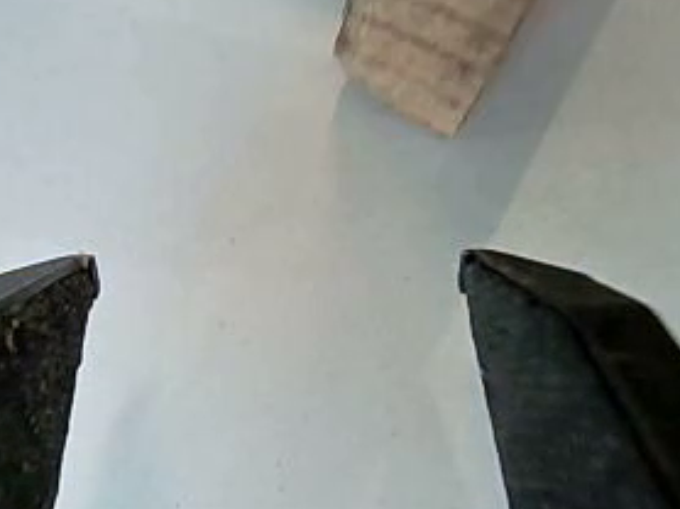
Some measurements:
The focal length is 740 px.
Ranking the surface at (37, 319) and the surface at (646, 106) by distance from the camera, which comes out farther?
surface at (646, 106)
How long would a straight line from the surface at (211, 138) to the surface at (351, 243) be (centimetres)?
3.5
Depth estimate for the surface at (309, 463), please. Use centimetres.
11.9
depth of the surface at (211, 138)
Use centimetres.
14.2
